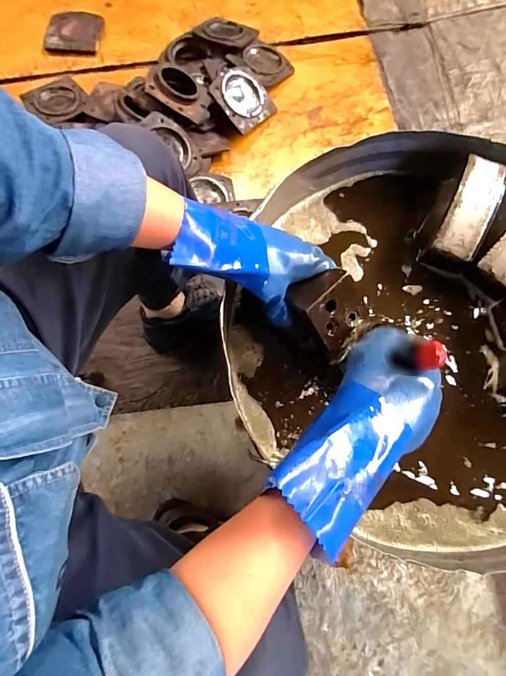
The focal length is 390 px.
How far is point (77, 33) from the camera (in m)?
1.228
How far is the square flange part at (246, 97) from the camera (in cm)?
105.9
